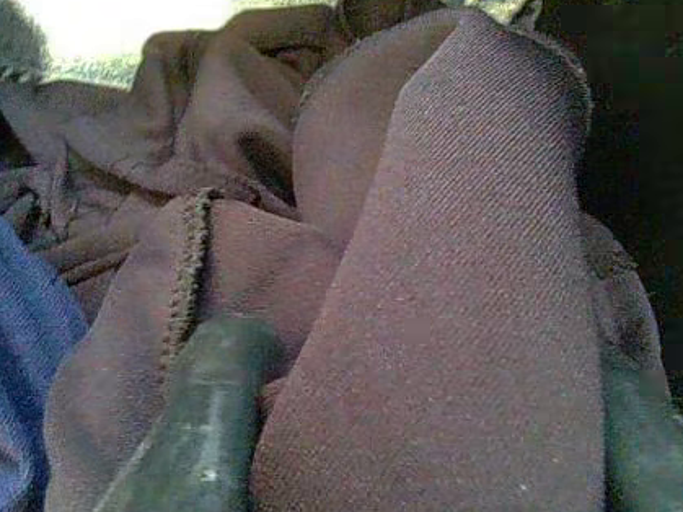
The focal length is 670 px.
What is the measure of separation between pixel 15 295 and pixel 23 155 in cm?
9.2

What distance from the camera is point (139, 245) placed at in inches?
4.73

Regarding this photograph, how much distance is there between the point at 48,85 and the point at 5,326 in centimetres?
11.3

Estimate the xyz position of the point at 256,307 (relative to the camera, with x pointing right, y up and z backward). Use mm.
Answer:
(-14, -8, -109)

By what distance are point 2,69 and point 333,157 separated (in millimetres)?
148

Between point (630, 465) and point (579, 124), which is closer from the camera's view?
point (630, 465)

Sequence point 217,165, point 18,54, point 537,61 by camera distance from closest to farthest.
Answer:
point 537,61
point 217,165
point 18,54

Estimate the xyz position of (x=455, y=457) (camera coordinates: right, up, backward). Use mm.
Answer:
(11, -19, -64)

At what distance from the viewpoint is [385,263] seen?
7.5 centimetres

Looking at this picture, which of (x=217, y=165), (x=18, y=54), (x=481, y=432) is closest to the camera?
(x=481, y=432)

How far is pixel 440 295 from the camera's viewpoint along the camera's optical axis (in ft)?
0.237

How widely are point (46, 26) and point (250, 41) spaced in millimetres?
79

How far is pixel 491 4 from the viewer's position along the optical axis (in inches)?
7.76

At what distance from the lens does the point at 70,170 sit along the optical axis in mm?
180

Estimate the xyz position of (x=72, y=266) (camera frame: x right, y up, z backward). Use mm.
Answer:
(-62, -3, -154)

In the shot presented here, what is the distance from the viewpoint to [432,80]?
0.300ft

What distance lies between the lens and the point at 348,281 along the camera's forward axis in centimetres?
7.7

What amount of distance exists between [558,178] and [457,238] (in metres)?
0.019

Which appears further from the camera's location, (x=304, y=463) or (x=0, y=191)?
(x=0, y=191)

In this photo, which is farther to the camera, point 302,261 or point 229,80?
point 229,80

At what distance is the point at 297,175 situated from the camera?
13.1 cm

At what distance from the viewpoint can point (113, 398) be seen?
0.321 ft

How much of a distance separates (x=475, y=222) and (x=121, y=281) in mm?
67
